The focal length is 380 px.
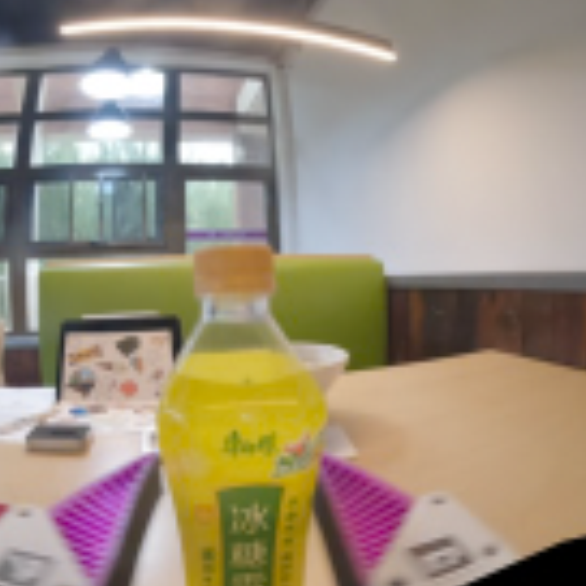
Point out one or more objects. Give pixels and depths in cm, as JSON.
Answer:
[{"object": "bottle", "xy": [243, 454], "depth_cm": 10.7}, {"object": "long ceiling lamp", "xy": [221, 28], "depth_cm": 103.1}, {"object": "light wooden table", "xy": [523, 424], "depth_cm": 45.7}, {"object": "open laptop", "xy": [114, 368], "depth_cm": 63.9}, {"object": "orange-yellow cap", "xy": [239, 264], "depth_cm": 12.1}]

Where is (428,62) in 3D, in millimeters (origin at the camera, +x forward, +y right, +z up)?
(1440, 690, 1078)

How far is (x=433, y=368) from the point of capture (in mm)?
845

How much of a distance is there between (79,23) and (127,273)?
925mm

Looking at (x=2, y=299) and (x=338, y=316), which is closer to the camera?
(x=338, y=316)

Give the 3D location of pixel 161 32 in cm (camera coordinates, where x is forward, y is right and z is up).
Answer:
(252.2, -101.6, 228.3)

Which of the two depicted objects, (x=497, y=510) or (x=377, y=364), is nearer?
(x=497, y=510)

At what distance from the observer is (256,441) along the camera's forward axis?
0.353 ft

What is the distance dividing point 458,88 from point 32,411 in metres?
1.78

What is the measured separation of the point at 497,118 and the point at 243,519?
1.51 metres

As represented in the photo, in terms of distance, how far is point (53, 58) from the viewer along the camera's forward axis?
237.6cm

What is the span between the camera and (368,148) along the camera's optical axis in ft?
6.77

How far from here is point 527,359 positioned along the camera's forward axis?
86.4cm

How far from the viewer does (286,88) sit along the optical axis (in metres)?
3.22

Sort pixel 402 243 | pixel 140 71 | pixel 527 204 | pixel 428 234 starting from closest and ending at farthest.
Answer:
pixel 527 204 → pixel 428 234 → pixel 402 243 → pixel 140 71

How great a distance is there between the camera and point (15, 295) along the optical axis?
8.341 ft

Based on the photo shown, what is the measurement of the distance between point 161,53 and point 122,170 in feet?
4.00

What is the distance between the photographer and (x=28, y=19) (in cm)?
185.7
